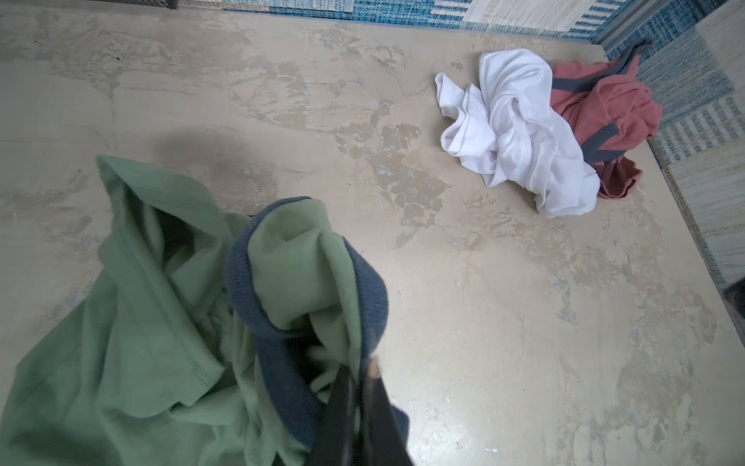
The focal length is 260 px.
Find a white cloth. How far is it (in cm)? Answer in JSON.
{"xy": [510, 139], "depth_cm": 34.4}
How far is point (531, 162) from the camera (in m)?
0.349
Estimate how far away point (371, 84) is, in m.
0.387
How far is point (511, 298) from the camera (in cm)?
33.9
